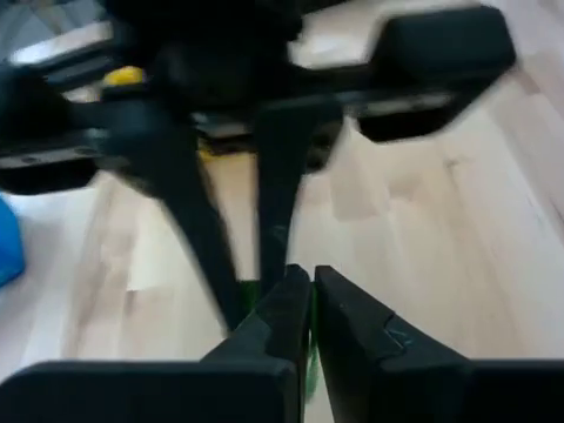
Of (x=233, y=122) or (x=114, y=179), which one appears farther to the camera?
(x=114, y=179)

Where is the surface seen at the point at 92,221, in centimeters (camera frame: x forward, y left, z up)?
(36.0, 18.1, -1.0)

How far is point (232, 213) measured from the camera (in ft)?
1.043

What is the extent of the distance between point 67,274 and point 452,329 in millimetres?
310

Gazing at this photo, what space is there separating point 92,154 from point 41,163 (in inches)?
0.89

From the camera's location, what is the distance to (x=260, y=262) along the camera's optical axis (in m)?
0.119

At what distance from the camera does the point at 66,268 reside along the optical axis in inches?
13.21

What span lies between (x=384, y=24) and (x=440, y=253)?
175 millimetres

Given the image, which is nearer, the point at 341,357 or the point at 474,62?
the point at 341,357

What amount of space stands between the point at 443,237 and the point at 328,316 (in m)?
0.199

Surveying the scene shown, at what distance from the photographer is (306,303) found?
0.081 meters

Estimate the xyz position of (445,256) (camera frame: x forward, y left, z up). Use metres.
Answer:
(0.248, -0.107, -0.029)

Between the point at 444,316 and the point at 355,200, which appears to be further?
the point at 355,200

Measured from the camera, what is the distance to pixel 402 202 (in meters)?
0.280

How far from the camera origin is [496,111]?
0.989 ft

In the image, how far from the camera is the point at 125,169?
117mm

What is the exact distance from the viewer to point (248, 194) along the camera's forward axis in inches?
12.76
